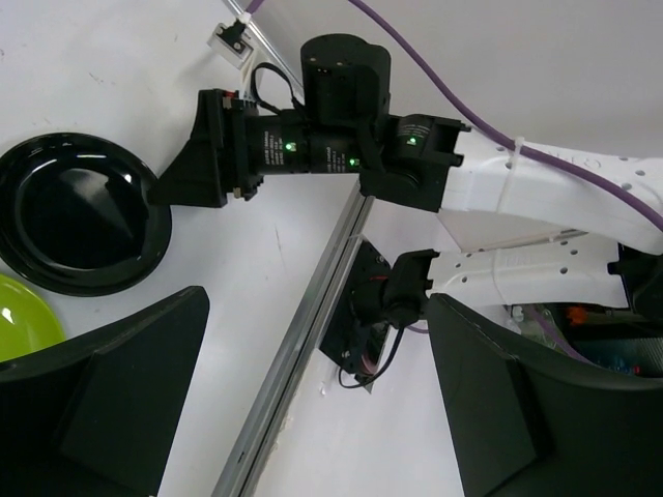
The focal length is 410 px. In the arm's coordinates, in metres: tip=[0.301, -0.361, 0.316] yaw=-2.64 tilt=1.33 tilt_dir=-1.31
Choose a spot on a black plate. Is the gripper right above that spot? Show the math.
Black plate: at (81, 232)
Spot straight below the gripper: (86, 352)
Offset right in the image ≈ -0.026 m
Offset up in the image ≈ 0.103 m
Image right, in the arm's axes = (cos(yaw), sin(yaw)) = (cos(-2.64), sin(-2.64)) = (-0.877, -0.481)
Image up, in the arm's axes = (-sin(yaw), cos(yaw)) = (0.481, -0.877)
Move = offset right × image right + offset up × image up = -0.026 × (-0.877, -0.481) + 0.103 × (0.481, -0.877) = (0.072, -0.078) m
Goal = tip + move = (0.301, -0.361) + (0.072, -0.078) = (0.373, -0.439) m
Length of the move = √(0.072² + (-0.078)²) = 0.106 m
Lined up (within 0.02 m)? 0.106 ≥ 0.02, so no
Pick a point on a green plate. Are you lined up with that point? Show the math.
Green plate: at (31, 328)
Spot straight below the gripper: (86, 352)
Offset right in the image ≈ -0.045 m
Offset up in the image ≈ 0.014 m
Image right, in the arm's axes = (cos(yaw), sin(yaw)) = (cos(-2.64), sin(-2.64)) = (-0.877, -0.481)
Image up, in the arm's axes = (-sin(yaw), cos(yaw)) = (0.481, -0.877)
Move = offset right × image right + offset up × image up = -0.045 × (-0.877, -0.481) + 0.014 × (0.481, -0.877) = (0.046, 0.009) m
Goal = tip + move = (0.301, -0.361) + (0.046, 0.009) = (0.347, -0.352) m
Length of the move = √(0.046² + 0.009²) = 0.047 m
Lined up (within 0.02 m)? 0.047 ≥ 0.02, so no
